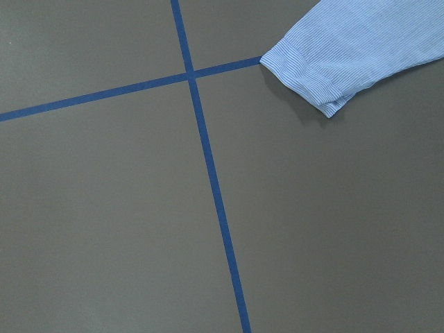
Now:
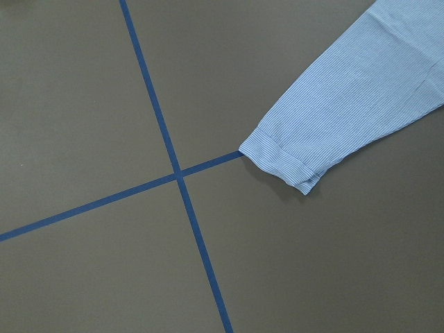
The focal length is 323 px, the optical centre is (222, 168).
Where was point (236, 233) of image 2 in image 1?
[247, 148]
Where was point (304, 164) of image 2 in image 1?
[332, 83]
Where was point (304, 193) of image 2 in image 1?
[328, 116]
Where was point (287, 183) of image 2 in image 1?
[310, 102]
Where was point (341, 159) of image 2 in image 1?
[372, 82]
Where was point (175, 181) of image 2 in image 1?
[187, 82]
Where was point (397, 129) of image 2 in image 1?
[436, 59]
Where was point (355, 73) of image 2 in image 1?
out of view
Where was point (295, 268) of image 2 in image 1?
[305, 191]
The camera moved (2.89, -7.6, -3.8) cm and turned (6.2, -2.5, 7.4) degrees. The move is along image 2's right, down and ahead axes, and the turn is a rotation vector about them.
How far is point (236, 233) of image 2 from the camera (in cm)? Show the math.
Same point in image 1: (247, 148)
Lens distortion: small
Corrected for the turn = (247, 148) rotated by (-6.2, 2.5, -7.4) degrees = (261, 179)
Disparity in y = 179 - 233 = -54 px
Pixels from centre = 179 - 168 = 11 px
Depth = (focal length * move down - pixels from centre * move ahead) / disparity = (323 * (-7.6) - 11 * (-3.8)) / (-54) = (-2454.8 - (-41.8)) / (-54) = -2413 / (-54) = 44.7 cm
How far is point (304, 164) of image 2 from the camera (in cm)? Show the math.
Same point in image 1: (332, 83)
Lens distortion: small
Corrected for the turn = (332, 83) rotated by (-6.2, 2.5, -7.4) degrees = (335, 104)
Disparity in y = 104 - 164 = -60 px
Pixels from centre = 104 - 168 = -64 px
Depth = (focal length * move down - pixels from centre * move ahead) / disparity = (323 * (-7.6) - (-64) * (-3.8)) / (-60) = (-2454.8 - 243.2) / (-60) = -2698 / (-60) = 45.0 cm
